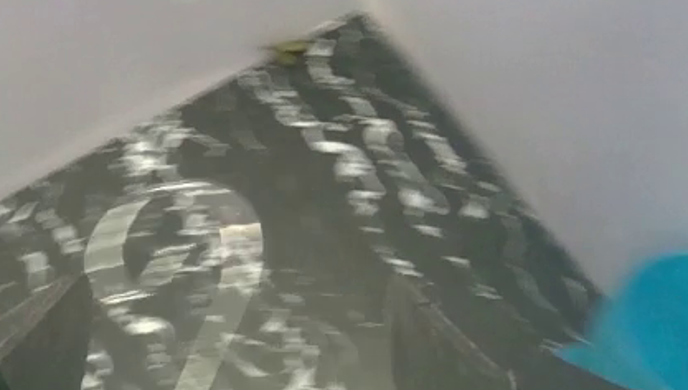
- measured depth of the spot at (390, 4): 25.9 inches
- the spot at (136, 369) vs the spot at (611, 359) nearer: the spot at (611, 359)
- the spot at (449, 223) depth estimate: 23.8 inches
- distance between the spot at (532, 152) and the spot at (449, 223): 3.4 inches
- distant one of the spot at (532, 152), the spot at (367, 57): the spot at (367, 57)
